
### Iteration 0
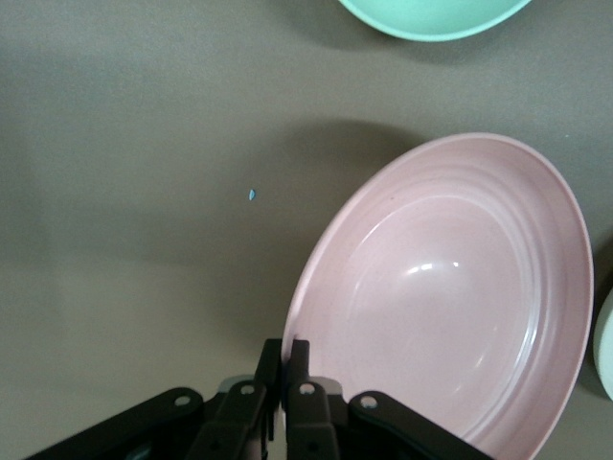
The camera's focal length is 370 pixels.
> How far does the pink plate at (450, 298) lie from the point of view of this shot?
It's about 0.196 m away.

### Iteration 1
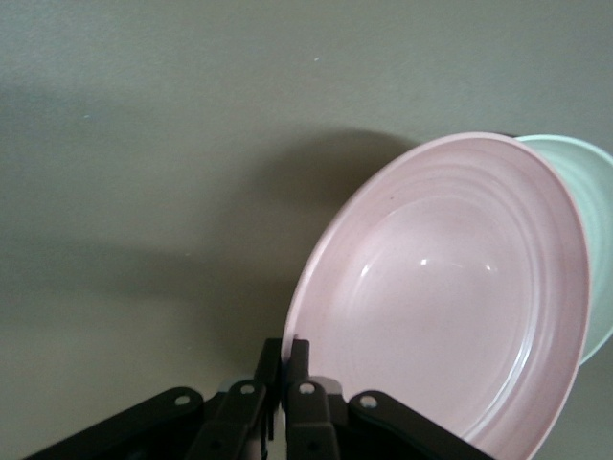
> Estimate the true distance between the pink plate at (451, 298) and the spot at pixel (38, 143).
Just about 0.259 m.
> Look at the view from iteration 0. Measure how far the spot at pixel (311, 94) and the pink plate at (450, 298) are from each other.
Looks like 0.152 m.
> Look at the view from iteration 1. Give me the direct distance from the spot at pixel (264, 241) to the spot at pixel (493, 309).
About 0.153 m, straight-line.

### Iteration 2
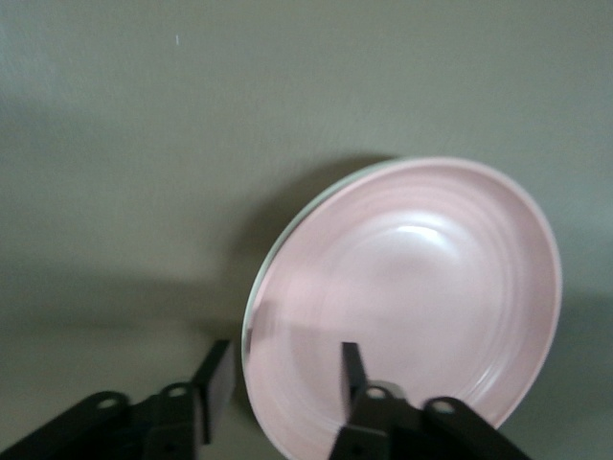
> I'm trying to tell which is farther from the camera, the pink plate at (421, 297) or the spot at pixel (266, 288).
The pink plate at (421, 297), I'd say.

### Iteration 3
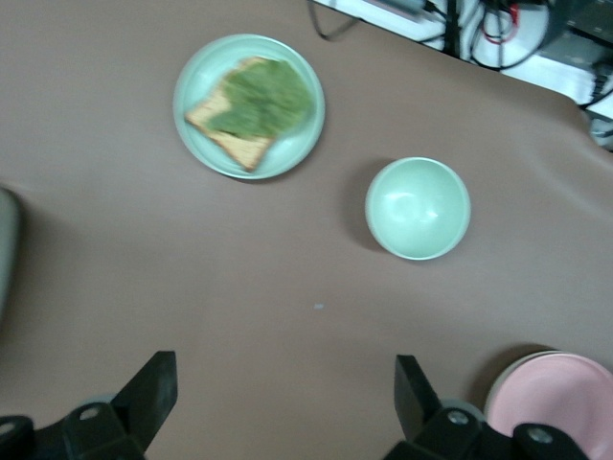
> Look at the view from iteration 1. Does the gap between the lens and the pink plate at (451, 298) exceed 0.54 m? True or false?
False.
